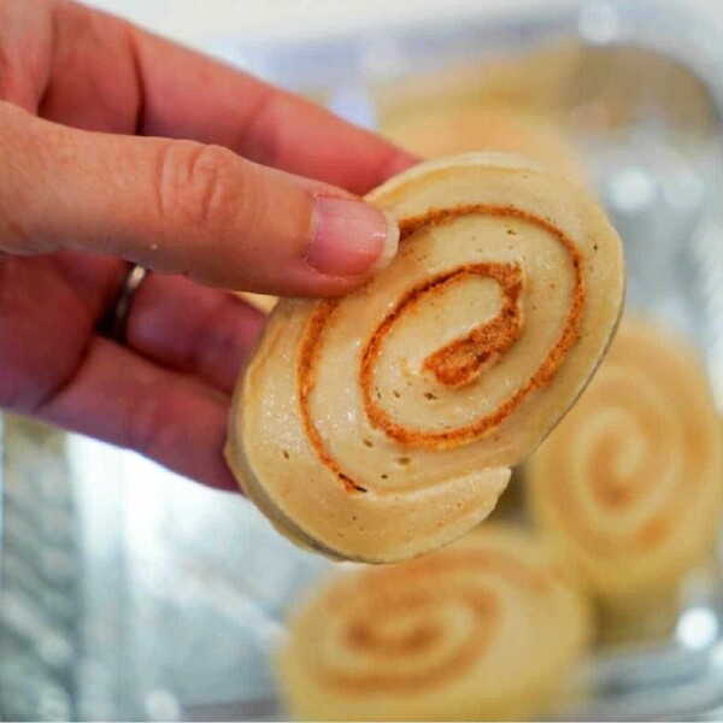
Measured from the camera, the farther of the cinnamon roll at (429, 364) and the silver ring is the silver ring.
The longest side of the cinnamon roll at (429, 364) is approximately 6.7 cm.
